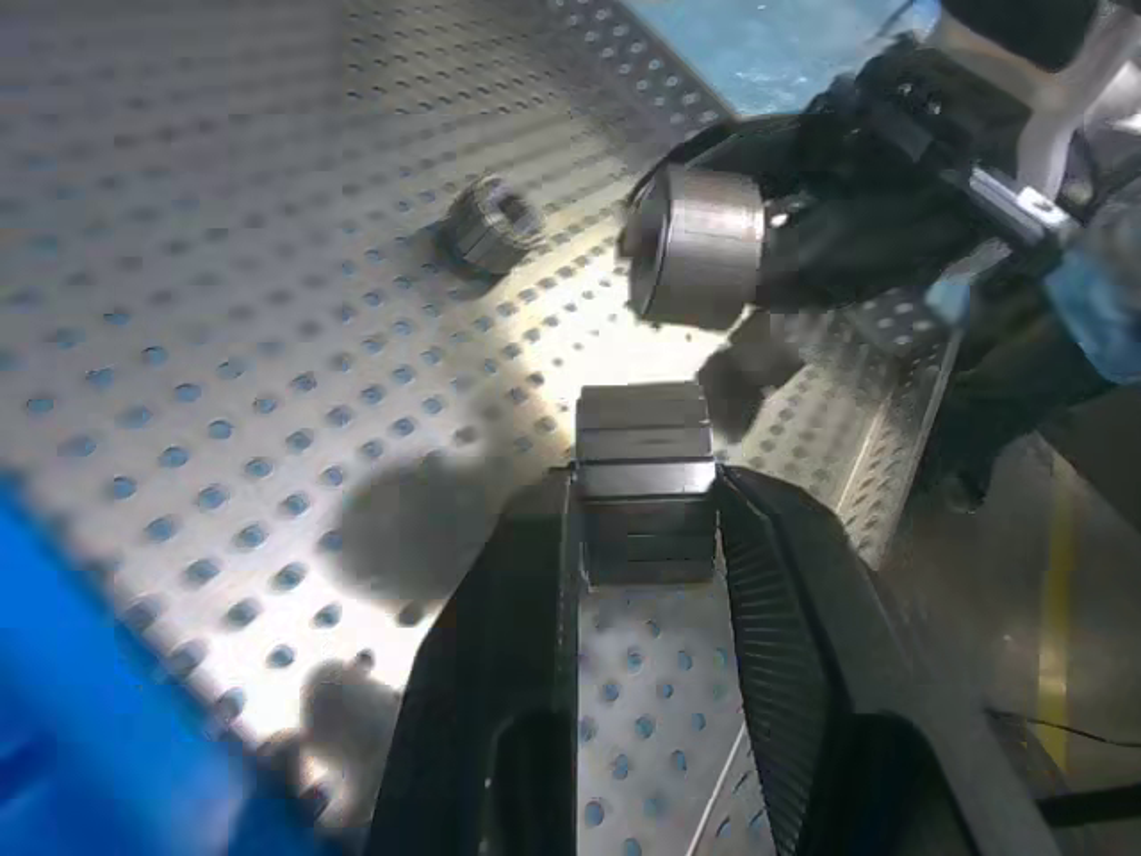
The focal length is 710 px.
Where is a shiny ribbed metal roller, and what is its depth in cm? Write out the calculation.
Pixel: (696, 222)
Opposite edges: (681, 323), (702, 169)
Apparent span = sqrt((702 - 681)^2 + (323 - 169)^2) = 155 px
Physical span ≈ 3.7 cm
Distance from the camera = focal length * physical span / apparent span = 710 * 3.7 / 155 = 16.9 cm
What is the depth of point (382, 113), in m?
0.33
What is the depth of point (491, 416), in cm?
26.1
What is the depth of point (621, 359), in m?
0.31
